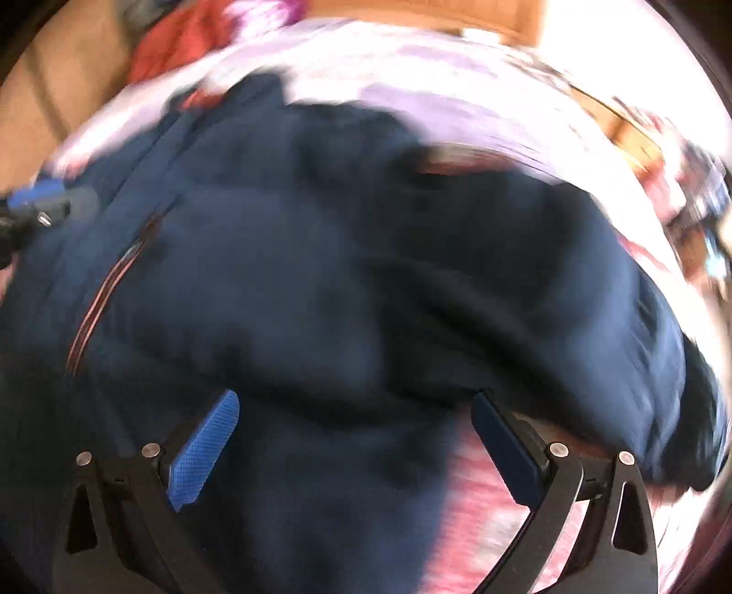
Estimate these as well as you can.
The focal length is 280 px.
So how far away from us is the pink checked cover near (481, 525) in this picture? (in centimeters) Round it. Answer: About 10 centimeters
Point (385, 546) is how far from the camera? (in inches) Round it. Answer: About 3 inches
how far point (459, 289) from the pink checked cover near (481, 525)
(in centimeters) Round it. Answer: About 12 centimeters
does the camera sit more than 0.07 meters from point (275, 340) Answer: Yes
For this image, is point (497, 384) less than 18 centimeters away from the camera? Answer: Yes
